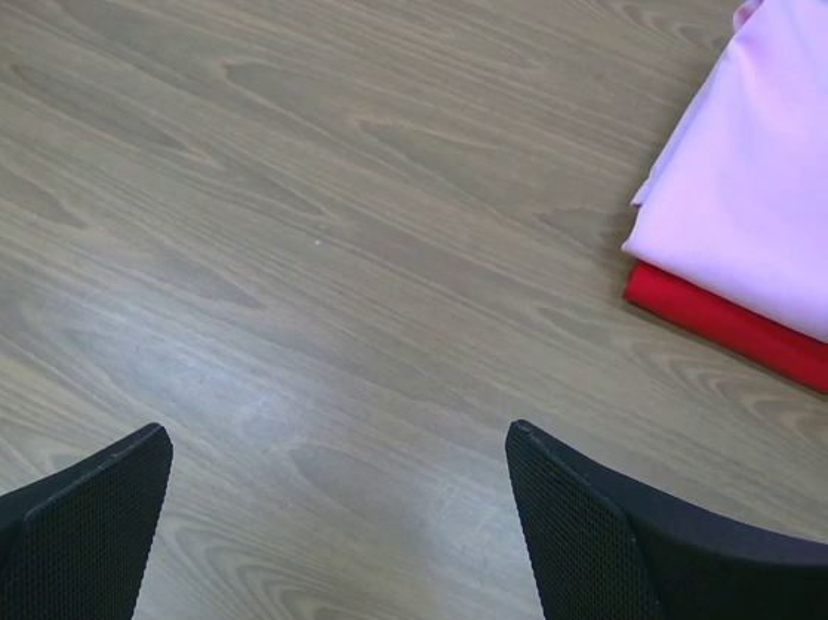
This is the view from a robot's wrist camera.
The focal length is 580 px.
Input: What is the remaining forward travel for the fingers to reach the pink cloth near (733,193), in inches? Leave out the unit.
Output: 7.2
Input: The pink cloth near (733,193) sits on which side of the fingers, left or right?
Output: right
